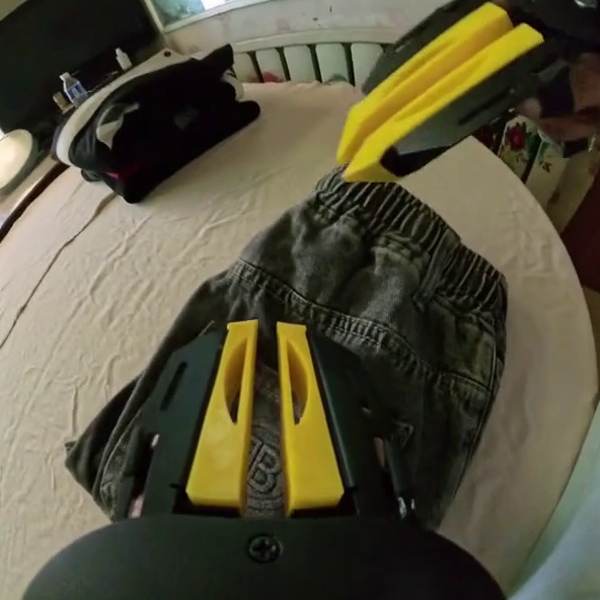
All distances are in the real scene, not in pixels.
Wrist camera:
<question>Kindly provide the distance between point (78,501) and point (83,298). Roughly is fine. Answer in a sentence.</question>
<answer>The distance from point (78,501) to point (83,298) is 38cm.</answer>
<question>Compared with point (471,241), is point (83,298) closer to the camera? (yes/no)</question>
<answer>No.</answer>
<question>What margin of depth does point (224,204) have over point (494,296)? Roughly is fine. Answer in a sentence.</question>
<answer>How much farther point (224,204) is than point (494,296) from the camera: 27cm.</answer>
